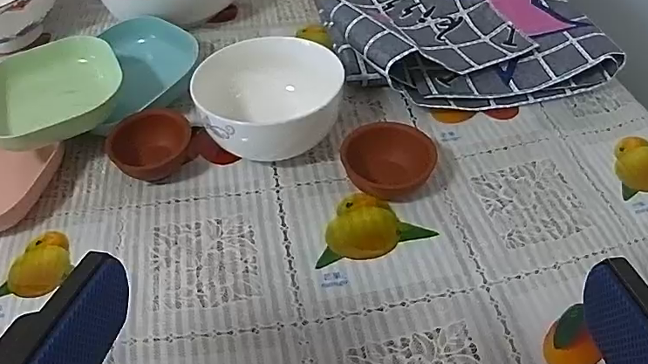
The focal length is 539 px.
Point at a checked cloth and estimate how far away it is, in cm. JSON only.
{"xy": [468, 41], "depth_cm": 51.9}
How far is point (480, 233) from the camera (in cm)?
36.9
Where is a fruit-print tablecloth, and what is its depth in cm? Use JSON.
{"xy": [330, 296], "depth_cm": 32.8}
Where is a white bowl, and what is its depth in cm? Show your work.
Pixel: (267, 96)
Edges: (192, 99), (342, 99)
Apparent size = 342 − 192 = 150 px
Actual size ≈ 11.7 cm
Distance from the camera = focal length × actual size ÷ apparent size = 539 × 11.7 ÷ 150 = 42.0 cm
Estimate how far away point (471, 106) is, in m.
0.466
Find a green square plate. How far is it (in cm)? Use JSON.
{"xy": [47, 88], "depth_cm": 45.3}
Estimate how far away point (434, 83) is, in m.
0.468
